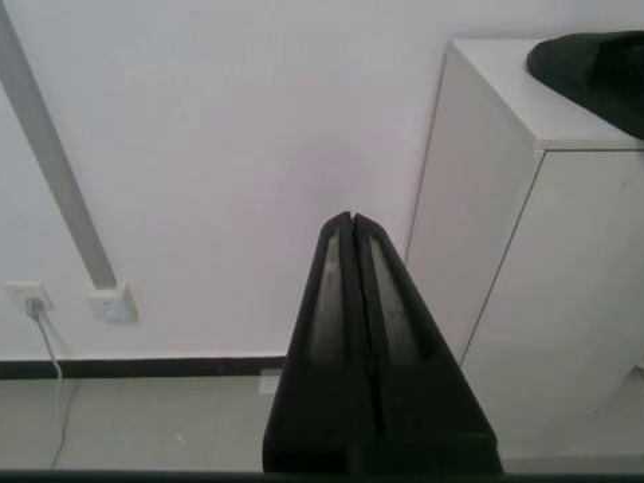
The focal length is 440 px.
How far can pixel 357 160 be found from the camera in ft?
2.395

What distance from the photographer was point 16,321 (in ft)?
3.020

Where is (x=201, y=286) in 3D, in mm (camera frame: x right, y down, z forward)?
(-251, 93, 890)

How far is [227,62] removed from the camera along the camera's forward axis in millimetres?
624

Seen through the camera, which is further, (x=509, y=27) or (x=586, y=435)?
(x=586, y=435)

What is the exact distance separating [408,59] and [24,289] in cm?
84.5

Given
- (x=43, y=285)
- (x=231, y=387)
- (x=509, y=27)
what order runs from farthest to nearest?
(x=231, y=387) → (x=43, y=285) → (x=509, y=27)

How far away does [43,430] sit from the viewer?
966mm

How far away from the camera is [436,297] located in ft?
2.272

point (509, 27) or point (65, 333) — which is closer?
point (509, 27)

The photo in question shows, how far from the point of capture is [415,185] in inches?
30.14

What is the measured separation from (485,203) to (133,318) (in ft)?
2.520

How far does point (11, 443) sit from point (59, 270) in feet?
1.479

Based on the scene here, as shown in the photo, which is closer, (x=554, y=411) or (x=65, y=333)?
(x=554, y=411)

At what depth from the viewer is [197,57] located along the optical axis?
2.021ft

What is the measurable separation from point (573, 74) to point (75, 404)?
116.0 cm

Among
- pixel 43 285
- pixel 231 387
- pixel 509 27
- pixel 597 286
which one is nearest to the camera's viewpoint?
pixel 597 286

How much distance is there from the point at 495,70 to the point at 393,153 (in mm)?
239

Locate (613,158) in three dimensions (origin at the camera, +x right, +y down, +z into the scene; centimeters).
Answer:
(26.6, -7.6, 39.8)

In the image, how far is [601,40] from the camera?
42.4cm

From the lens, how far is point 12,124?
64.8cm

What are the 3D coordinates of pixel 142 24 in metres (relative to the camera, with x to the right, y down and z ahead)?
(-0.246, -0.296, 0.586)

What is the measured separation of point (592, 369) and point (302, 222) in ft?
1.707
